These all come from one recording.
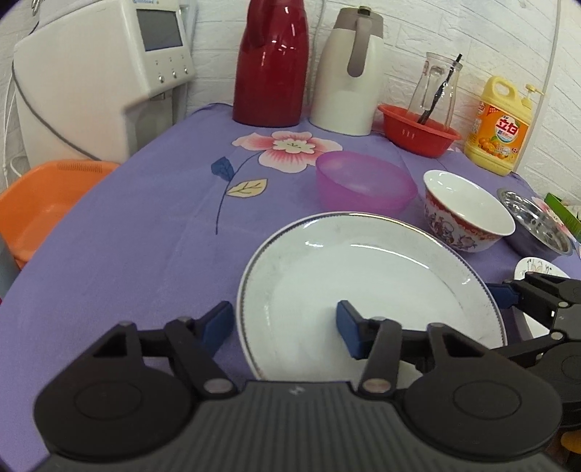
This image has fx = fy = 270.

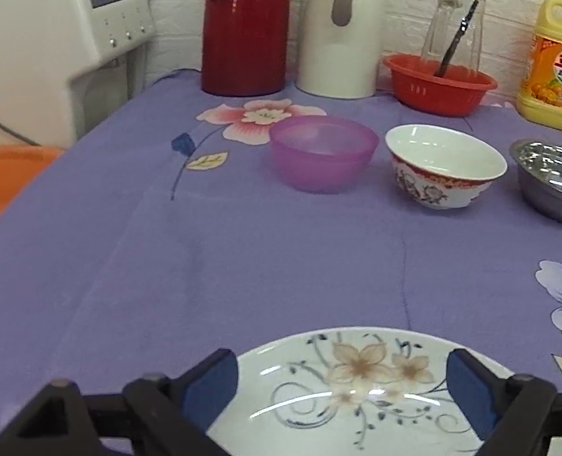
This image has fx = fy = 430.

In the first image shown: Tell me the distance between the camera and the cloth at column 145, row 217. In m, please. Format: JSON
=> {"answer_m": 0.213}
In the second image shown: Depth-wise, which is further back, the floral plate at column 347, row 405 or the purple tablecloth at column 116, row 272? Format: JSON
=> {"answer": "purple tablecloth"}
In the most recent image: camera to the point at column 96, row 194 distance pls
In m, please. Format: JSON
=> {"answer_m": 0.369}
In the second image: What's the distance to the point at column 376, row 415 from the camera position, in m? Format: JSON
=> {"answer_m": 0.181}
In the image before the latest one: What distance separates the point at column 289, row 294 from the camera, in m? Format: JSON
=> {"answer_m": 0.157}
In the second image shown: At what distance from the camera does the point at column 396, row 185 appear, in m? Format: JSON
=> {"answer_m": 0.405}
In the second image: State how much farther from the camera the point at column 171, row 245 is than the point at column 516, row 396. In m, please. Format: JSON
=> {"answer_m": 0.225}
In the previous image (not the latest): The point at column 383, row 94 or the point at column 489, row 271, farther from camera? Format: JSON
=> {"answer": "point at column 383, row 94"}
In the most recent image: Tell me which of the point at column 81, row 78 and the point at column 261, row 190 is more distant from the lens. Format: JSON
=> {"answer": "point at column 81, row 78"}
